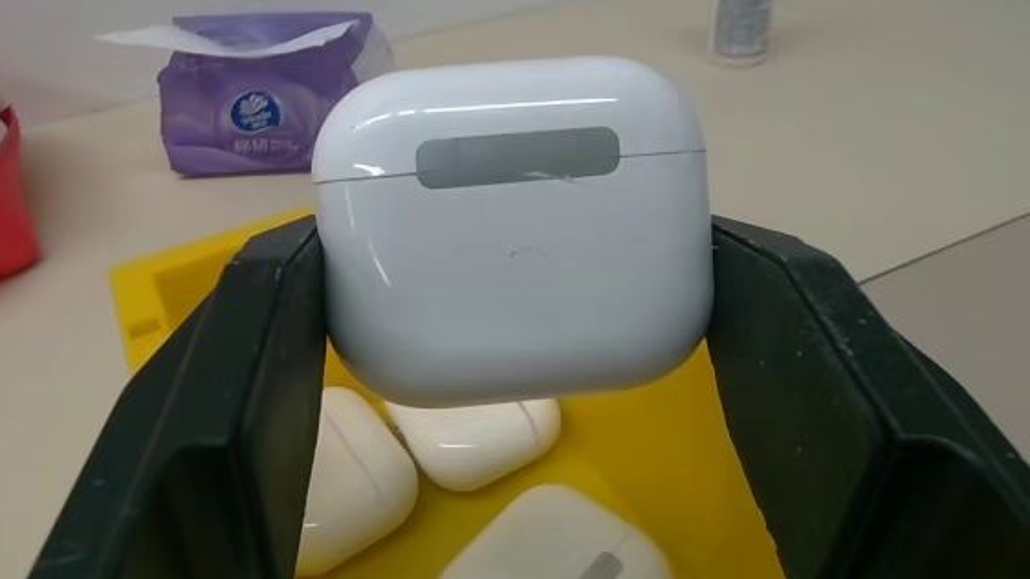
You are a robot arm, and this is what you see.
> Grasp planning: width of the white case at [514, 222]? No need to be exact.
48 mm
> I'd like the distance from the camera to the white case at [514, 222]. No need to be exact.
87 mm
